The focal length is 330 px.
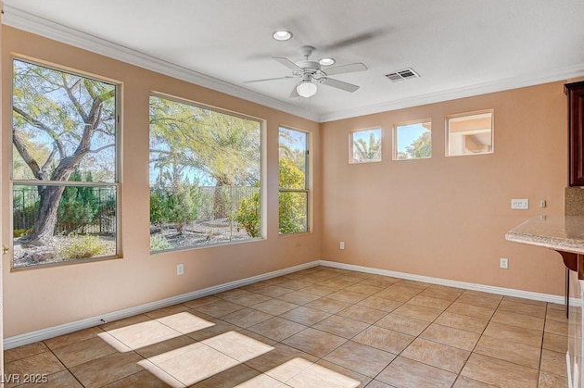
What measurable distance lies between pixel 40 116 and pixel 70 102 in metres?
0.29

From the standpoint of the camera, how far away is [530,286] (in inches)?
157

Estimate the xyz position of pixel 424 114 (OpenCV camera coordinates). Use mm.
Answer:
(1944, -1174, 4808)

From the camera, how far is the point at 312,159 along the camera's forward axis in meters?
5.86

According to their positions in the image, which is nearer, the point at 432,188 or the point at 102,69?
the point at 102,69

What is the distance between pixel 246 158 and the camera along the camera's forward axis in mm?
4705

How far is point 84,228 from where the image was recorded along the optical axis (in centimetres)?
313

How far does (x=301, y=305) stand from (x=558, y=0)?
3556mm

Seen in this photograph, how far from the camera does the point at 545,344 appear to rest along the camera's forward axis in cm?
277

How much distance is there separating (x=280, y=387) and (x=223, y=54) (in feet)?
10.0

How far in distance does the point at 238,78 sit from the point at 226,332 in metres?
2.93

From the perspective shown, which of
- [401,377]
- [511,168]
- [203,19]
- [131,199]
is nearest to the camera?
[401,377]

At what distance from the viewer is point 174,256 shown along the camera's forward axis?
377cm

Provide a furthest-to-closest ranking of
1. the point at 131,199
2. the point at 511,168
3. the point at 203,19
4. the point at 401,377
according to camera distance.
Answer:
the point at 511,168
the point at 131,199
the point at 203,19
the point at 401,377

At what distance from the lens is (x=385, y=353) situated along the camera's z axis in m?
2.63

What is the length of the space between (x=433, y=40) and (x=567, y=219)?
6.81ft

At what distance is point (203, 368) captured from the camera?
2398 millimetres

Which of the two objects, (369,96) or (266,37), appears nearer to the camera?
(266,37)

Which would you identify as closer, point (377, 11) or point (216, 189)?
point (377, 11)

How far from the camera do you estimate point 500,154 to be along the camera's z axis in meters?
4.19

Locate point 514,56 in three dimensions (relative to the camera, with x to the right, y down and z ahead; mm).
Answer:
(2300, -1431, 3381)

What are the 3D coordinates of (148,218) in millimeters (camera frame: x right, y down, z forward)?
(-1555, 261, 3550)

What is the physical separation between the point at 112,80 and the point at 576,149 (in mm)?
4774
